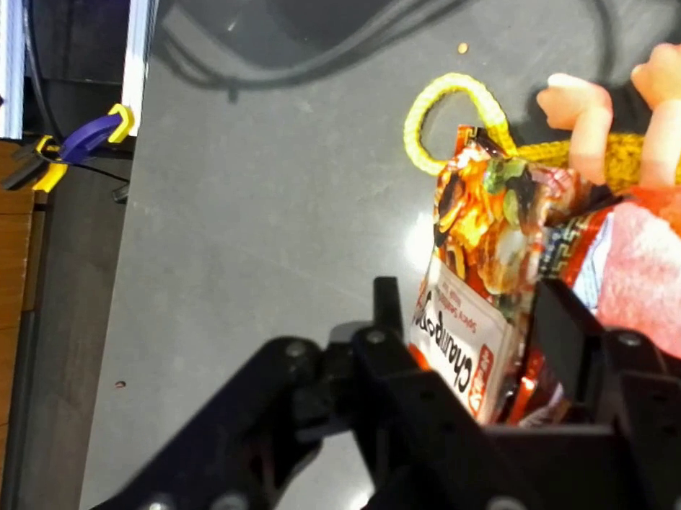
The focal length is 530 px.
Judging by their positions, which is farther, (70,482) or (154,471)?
(70,482)

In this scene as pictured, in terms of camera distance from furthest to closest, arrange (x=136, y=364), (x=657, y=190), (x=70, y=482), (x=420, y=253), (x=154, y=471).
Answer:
(x=70, y=482) > (x=136, y=364) > (x=420, y=253) > (x=657, y=190) > (x=154, y=471)

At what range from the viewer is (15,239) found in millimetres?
2277

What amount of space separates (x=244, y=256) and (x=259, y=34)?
0.166 meters

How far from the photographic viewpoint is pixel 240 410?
98 millimetres

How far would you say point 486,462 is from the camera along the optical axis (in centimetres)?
7.6

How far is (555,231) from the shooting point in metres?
0.190

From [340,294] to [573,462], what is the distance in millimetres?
293

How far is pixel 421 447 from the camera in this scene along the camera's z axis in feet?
0.271

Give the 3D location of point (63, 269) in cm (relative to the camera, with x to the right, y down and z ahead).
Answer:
(-111.6, 6.0, 222.4)

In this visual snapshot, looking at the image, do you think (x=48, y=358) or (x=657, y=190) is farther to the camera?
(x=48, y=358)

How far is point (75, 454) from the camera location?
2.265 meters

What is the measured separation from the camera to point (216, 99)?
42.2cm

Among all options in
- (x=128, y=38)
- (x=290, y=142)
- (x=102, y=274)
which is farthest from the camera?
(x=102, y=274)

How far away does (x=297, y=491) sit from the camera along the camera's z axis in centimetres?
41.3

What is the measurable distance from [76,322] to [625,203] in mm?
2339

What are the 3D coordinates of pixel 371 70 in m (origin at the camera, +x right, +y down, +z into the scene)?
(0.021, -0.122, 0.349)

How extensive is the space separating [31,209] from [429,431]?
2.570 meters

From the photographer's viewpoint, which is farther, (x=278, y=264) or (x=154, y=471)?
(x=278, y=264)

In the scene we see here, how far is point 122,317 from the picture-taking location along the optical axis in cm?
50.9

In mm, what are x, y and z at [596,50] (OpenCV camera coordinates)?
(139, -111, 278)

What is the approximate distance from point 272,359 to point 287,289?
0.945 feet

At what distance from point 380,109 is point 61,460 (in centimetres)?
250.9
